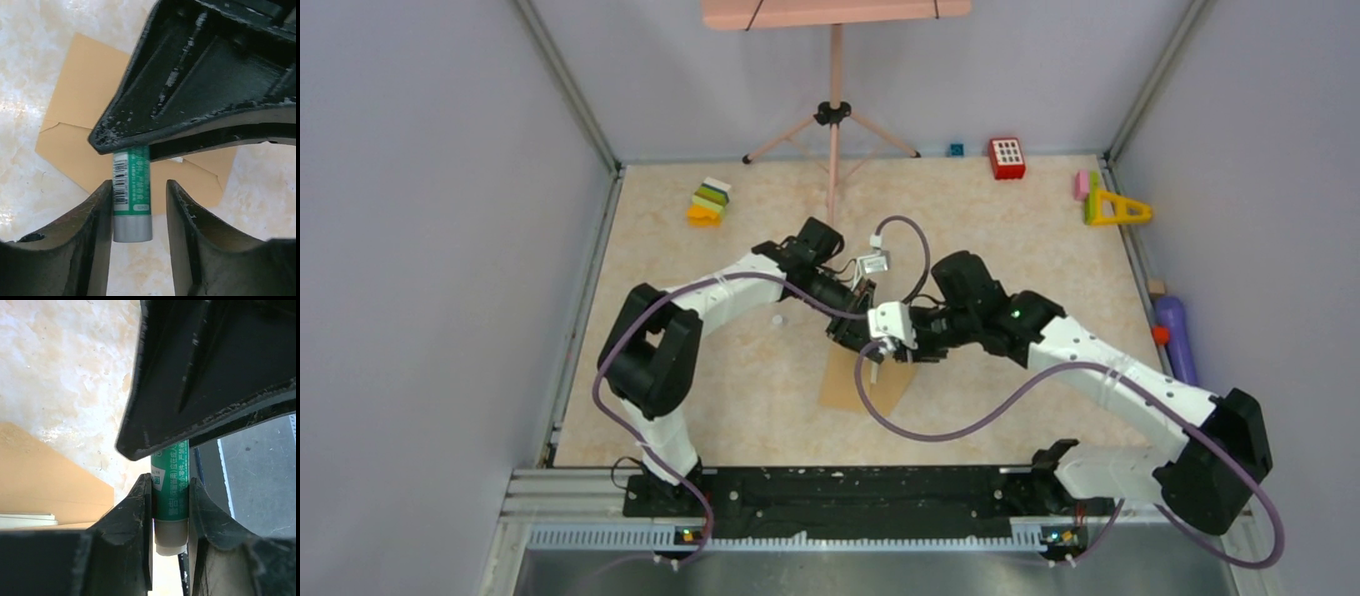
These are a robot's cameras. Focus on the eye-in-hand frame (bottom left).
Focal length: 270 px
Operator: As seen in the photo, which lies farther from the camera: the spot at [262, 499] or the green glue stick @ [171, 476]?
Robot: Looks like the spot at [262, 499].
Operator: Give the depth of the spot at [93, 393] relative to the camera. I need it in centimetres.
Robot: Somewhere near 30.5 cm.
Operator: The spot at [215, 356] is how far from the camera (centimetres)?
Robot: Its depth is about 9.2 cm.
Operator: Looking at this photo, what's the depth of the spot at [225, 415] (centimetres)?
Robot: The spot at [225, 415] sits about 9.0 cm away.
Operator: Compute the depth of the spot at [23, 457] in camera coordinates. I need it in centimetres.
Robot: About 24.1 cm.
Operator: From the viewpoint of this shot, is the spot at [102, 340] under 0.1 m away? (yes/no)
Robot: no
